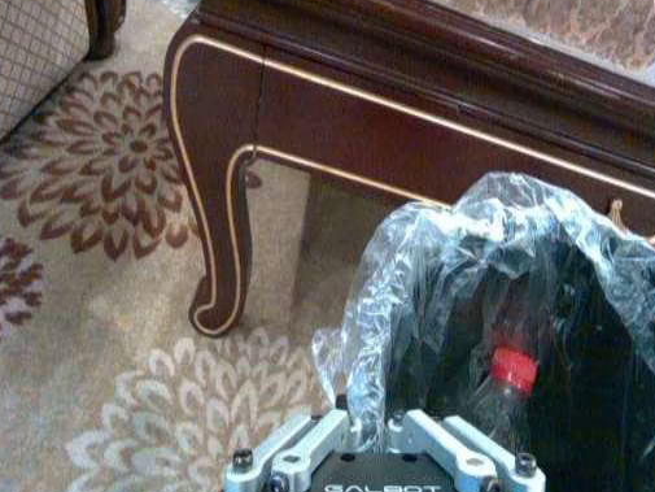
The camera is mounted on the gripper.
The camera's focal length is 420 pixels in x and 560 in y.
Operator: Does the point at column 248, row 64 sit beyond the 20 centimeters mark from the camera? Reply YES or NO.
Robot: YES.
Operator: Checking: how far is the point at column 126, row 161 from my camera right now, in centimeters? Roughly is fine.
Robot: About 100 centimeters.
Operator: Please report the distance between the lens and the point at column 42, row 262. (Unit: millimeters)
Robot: About 786 millimeters.
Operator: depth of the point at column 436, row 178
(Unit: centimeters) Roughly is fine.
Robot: About 58 centimeters.
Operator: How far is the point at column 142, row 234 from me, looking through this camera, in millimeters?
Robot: About 878 millimeters.
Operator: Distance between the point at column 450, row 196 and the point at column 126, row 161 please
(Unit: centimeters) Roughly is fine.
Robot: About 76 centimeters.
